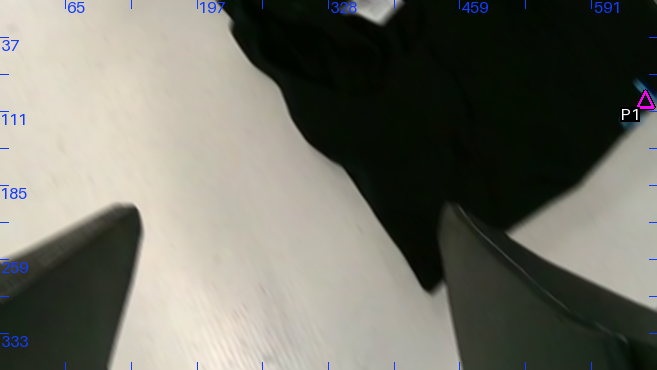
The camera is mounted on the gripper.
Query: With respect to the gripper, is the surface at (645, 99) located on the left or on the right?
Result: Right
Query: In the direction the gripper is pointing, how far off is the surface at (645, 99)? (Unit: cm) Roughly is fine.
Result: Approximately 13cm
